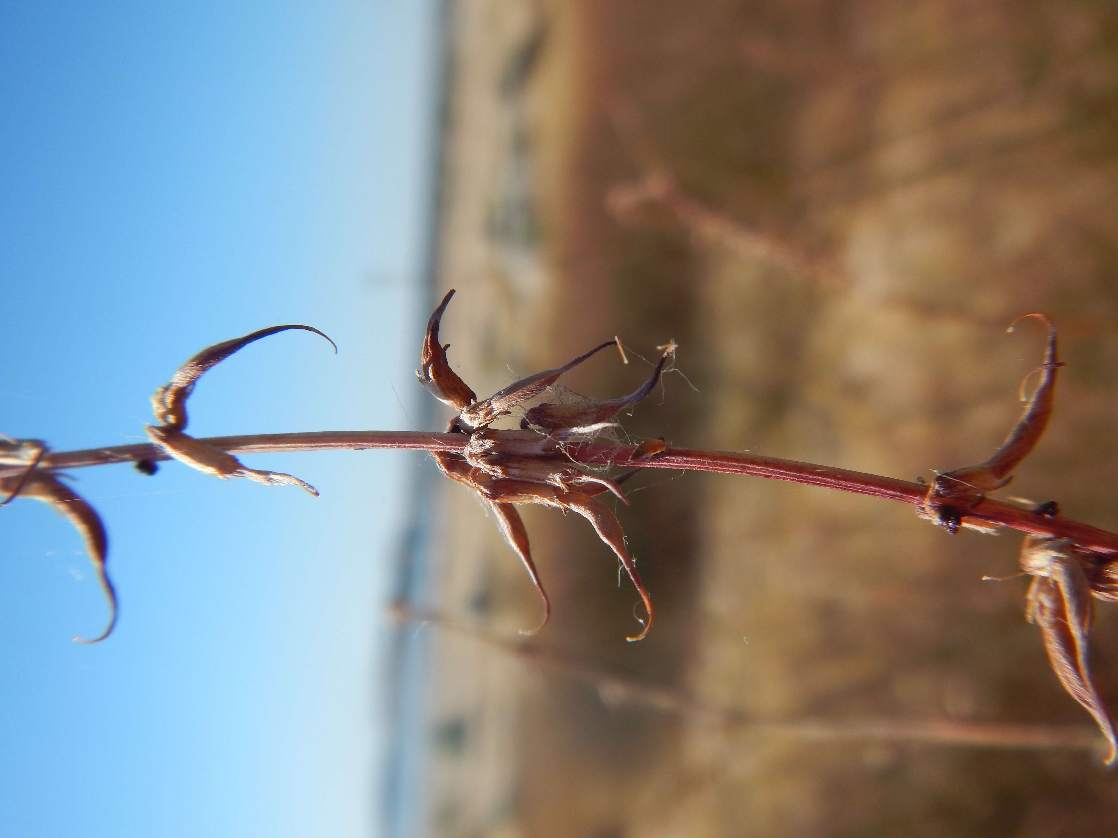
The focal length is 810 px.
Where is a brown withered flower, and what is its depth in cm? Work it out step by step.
Position in the image: (533, 455)
Edges: (429, 321), (651, 626)
Size in pixels = √((651 − 429)² + (626 − 321)²) = 377 px
Physical size ≈ 2.0 cm
Distance from the camera = focal length × physical size ÷ size in pixels = 810 × 2.0 ÷ 377 = 4.3 cm
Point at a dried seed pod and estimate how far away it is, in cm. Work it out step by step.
Position in the image: (1008, 453)
Edges: (944, 524), (1056, 330)
Size in pixels = √((1056 − 944)² + (524 − 330)²) = 224 px
Physical size ≈ 1.2 cm
Distance from the camera = focal length × physical size ÷ size in pixels = 810 × 1.2 ÷ 224 = 4.3 cm
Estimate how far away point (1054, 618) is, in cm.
4.4
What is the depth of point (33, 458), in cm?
4.5
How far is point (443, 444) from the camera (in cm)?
4.4
